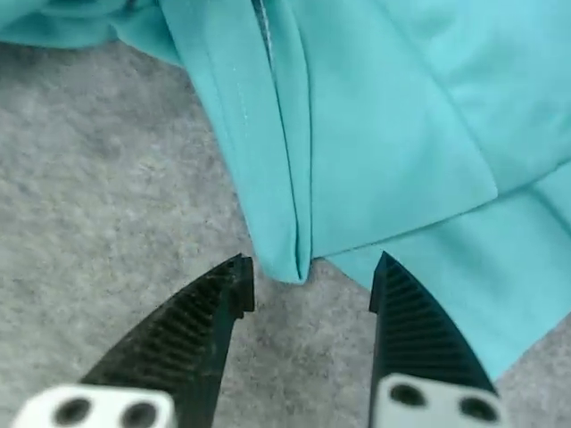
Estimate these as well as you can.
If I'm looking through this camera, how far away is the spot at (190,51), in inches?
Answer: Somewhere near 5.0 in.
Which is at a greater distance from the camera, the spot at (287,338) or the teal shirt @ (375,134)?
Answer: I'd go with the spot at (287,338).
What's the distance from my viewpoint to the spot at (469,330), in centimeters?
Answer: About 15.3 cm from the camera.
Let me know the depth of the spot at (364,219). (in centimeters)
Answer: About 14.1 cm from the camera.
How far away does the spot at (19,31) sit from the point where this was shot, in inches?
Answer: The depth is 5.3 in.
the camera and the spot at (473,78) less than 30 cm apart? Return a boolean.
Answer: True
